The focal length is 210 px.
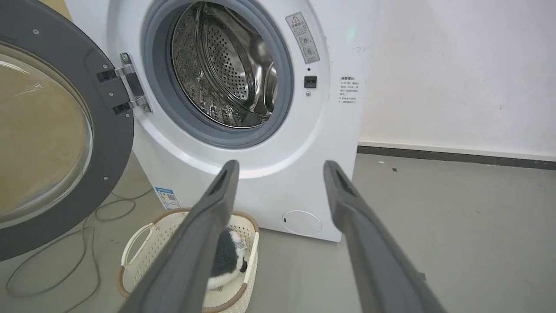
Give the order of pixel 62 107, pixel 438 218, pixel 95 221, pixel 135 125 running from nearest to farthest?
pixel 62 107 < pixel 135 125 < pixel 438 218 < pixel 95 221

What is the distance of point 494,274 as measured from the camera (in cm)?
51.7

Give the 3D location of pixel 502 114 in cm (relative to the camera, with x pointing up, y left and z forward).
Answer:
(15.3, -84.0, 75.3)

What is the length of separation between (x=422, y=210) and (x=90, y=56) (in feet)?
3.23

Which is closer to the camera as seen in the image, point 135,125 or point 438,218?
point 135,125

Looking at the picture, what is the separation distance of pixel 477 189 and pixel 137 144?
115.8cm

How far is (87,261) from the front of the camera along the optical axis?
0.64 metres

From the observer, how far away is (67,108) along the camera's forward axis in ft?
1.27

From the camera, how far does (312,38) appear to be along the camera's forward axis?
347mm

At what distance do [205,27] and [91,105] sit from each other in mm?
493

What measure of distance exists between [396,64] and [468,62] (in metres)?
0.23

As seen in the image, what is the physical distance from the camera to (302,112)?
428mm

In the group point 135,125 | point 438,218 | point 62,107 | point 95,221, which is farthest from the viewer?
point 95,221

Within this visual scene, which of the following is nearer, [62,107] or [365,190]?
[62,107]

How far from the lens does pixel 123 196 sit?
88.3cm

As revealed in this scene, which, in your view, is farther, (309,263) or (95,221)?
(95,221)

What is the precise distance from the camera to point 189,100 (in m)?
0.57

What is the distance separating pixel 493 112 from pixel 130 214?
1413mm

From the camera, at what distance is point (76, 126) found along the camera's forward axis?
403 mm

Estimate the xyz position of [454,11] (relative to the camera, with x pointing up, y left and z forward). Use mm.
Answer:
(450, -554, 631)

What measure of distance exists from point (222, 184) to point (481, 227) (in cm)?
87.7

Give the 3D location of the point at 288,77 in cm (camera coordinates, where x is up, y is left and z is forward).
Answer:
(14.5, -2.1, 39.4)

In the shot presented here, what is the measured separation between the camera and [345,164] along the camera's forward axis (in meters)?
0.45
